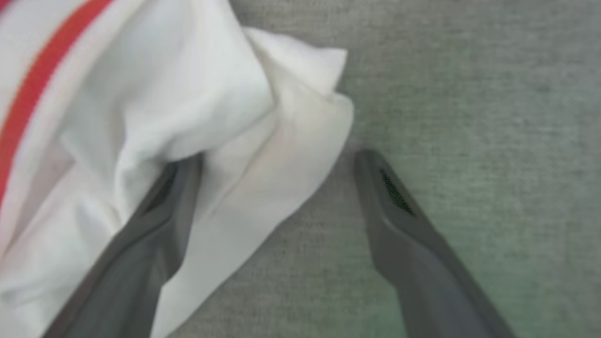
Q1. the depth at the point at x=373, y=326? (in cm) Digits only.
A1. 10.3

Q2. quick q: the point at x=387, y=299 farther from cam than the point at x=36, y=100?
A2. yes

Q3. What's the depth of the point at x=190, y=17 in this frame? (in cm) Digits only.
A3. 8.3

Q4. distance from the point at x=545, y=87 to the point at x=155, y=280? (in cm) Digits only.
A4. 9.5

